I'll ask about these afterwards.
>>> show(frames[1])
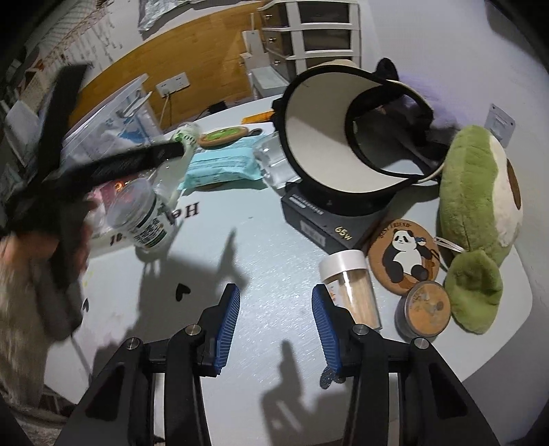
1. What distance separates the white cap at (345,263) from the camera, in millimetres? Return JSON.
{"value_mm": 185}
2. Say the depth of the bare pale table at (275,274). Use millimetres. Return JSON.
{"value_mm": 241}
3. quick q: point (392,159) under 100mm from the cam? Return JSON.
{"value": false}
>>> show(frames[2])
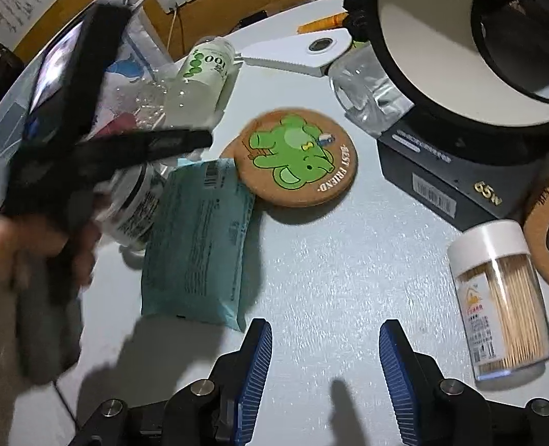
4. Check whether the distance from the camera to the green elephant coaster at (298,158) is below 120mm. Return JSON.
{"value": false}
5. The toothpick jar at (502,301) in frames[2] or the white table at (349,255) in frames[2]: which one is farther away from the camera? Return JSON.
{"value": "white table"}
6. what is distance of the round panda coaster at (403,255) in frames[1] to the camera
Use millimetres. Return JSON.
{"value_mm": 211}
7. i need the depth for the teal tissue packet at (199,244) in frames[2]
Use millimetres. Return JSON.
{"value_mm": 237}
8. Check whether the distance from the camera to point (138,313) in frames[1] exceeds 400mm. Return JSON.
{"value": false}
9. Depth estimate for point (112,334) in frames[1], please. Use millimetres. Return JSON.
{"value_mm": 228}
